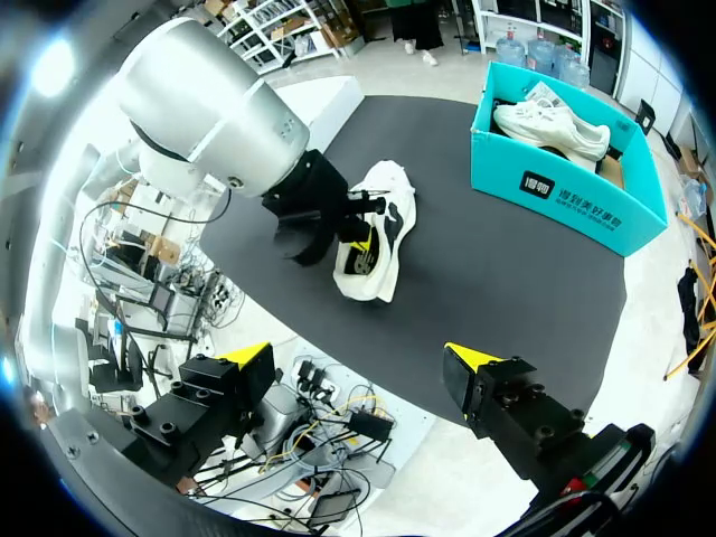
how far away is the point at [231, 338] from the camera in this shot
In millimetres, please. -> 1529mm
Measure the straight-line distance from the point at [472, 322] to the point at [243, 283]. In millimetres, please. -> 543mm
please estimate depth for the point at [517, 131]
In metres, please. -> 0.368m
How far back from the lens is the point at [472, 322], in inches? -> 14.0in
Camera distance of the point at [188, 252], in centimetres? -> 193.1cm
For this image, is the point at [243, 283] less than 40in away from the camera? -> yes
